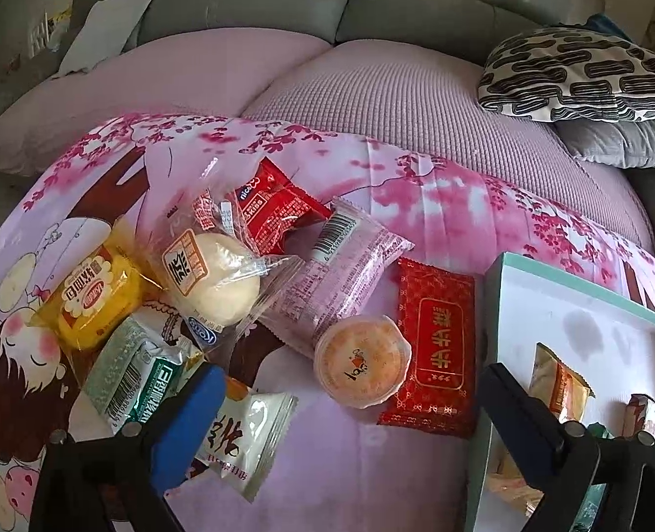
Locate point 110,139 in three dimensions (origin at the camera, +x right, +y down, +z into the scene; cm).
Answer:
(-28.9, -16.9, 29.5)

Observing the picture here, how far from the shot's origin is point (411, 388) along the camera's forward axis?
154 mm

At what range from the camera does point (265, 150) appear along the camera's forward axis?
284mm

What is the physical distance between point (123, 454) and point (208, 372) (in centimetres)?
4.4

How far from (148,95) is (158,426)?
574mm

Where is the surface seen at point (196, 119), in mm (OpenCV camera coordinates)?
(-170, -187, 325)

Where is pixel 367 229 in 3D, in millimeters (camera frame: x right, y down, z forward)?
(25, -23, 186)

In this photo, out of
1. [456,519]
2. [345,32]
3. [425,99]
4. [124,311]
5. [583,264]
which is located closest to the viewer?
[456,519]

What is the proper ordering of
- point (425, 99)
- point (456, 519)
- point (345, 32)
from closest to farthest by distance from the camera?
point (456, 519) < point (425, 99) < point (345, 32)

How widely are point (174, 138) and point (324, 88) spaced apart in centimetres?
22.1

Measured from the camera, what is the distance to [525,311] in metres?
0.196

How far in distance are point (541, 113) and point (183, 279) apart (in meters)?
0.508

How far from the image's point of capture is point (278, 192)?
0.198m

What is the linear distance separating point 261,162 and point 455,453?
0.814 feet

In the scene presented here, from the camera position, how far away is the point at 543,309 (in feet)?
0.650

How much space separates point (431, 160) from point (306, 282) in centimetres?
22.0

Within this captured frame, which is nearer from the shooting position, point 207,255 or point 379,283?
point 207,255

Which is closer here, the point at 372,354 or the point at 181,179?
the point at 372,354

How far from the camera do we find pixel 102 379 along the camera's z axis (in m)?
0.130

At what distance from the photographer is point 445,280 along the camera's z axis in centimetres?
20.3

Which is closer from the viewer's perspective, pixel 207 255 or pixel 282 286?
pixel 207 255

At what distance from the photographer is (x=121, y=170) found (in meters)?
0.253

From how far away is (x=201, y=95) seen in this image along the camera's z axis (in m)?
0.409
